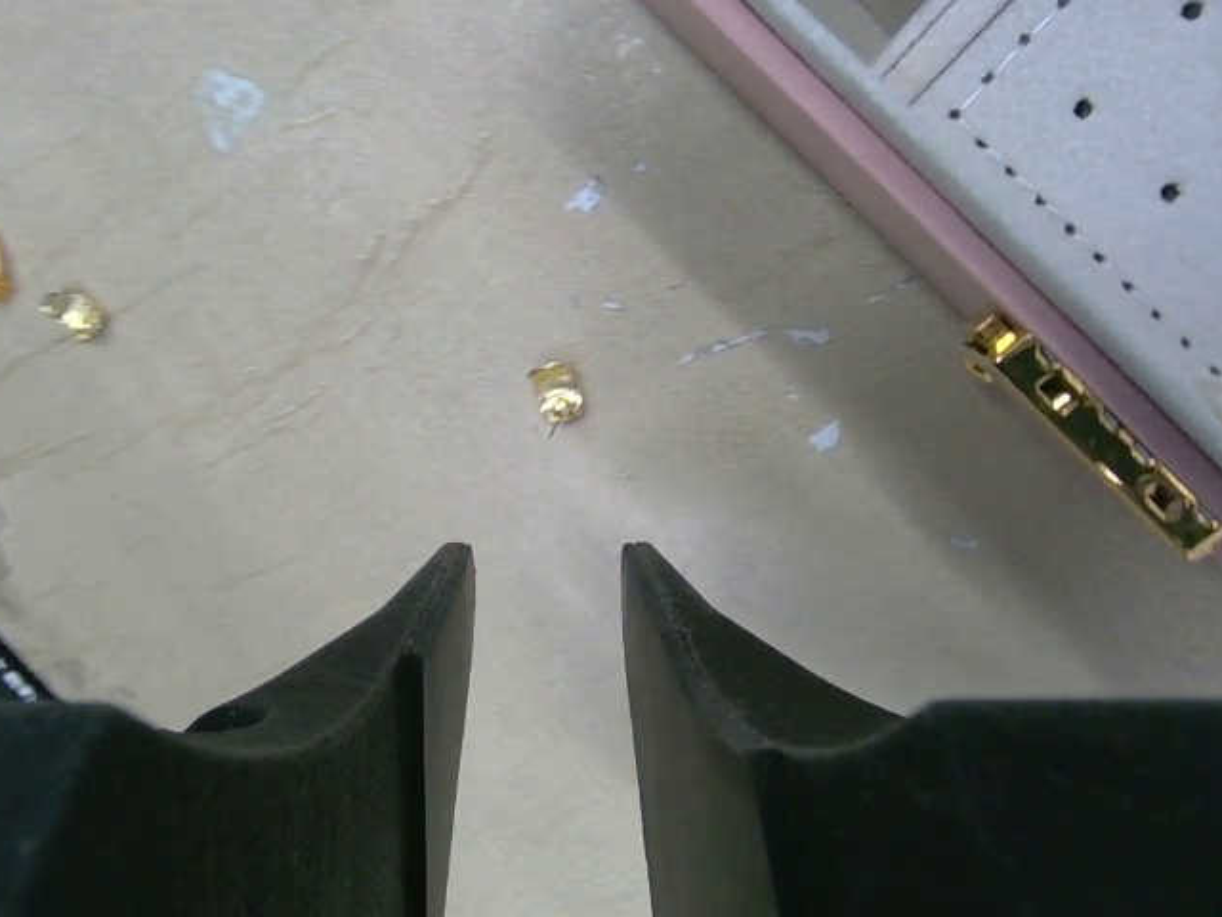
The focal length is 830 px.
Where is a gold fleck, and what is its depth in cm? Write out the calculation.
Pixel: (69, 306)
Endpoints: (52, 293), (103, 330)
Size in the image = √((103 - 52)² + (330 - 293)²) = 63 px
Real size ≈ 1.6 cm
Depth = focal length × real size / size in the image = 830 × 1.6 / 63 = 21.1 cm
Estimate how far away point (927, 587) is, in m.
0.180
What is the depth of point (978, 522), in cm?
17.3
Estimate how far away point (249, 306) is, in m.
0.200
